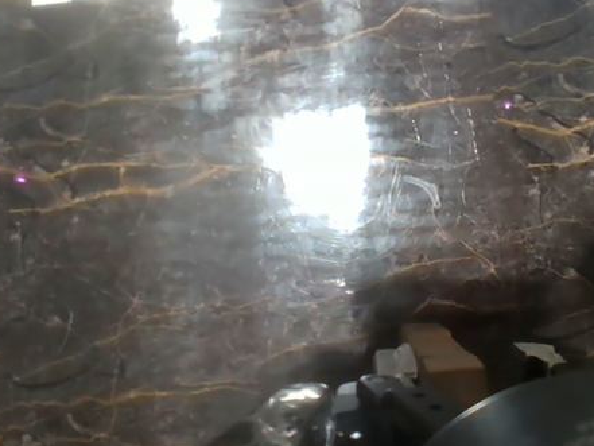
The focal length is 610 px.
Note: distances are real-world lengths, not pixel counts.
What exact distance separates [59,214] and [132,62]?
0.273 feet

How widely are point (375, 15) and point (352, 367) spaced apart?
17.6cm

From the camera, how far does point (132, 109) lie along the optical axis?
0.312 m

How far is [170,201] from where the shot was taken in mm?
311

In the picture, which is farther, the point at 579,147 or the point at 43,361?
the point at 43,361

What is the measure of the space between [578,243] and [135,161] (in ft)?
0.737

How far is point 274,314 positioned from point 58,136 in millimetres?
138

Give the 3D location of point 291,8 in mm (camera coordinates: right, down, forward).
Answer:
(-2, -106, 306)

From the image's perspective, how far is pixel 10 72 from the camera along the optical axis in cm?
31.7

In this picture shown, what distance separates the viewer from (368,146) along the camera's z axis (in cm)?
30.3

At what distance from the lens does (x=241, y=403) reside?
1.010 feet

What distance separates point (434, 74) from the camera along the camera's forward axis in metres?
0.300

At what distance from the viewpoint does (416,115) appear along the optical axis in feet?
0.986

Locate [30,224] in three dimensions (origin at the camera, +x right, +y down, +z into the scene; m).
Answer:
(-0.130, 0.001, 0.316)

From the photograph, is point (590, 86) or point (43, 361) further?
point (43, 361)

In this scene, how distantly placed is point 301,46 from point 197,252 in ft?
0.377

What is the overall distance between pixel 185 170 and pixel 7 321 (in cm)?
11.4

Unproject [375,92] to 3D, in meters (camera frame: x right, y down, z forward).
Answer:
(0.039, -0.065, 0.302)

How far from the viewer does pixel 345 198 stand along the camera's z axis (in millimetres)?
304

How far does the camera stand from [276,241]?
0.307 m
